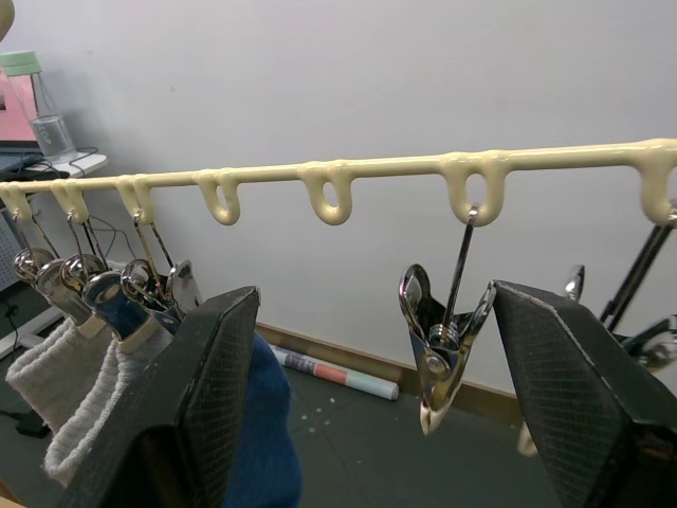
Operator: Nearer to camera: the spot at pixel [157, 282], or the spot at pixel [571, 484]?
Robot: Looking at the spot at pixel [157, 282] and the spot at pixel [571, 484], what sits nearer the lens is the spot at pixel [571, 484].
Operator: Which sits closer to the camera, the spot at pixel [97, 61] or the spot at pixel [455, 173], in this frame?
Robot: Comparing how far the spot at pixel [97, 61] and the spot at pixel [455, 173] are from the camera, the nearer is the spot at pixel [455, 173].
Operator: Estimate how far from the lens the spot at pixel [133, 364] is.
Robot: From the viewpoint of this photo, the spot at pixel [133, 364] is 7.6 inches away.
